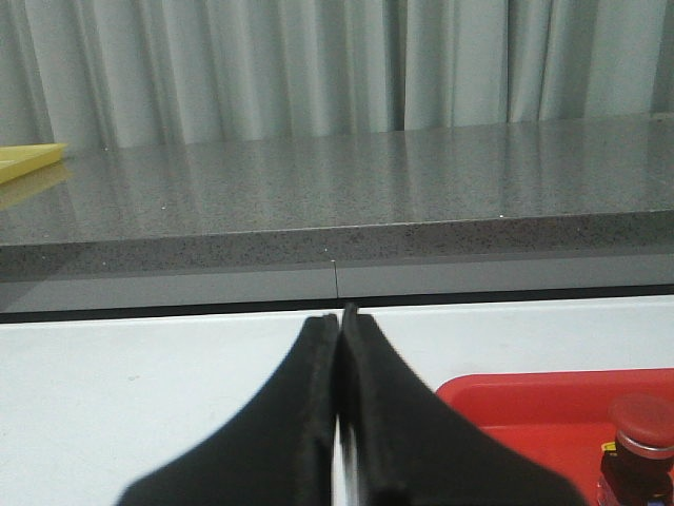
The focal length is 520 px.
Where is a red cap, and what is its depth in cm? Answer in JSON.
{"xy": [642, 416], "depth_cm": 26.9}
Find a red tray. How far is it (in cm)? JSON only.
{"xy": [549, 415], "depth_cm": 37.8}
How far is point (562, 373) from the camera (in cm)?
38.7
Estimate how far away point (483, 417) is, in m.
0.381
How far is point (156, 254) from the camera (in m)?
0.566
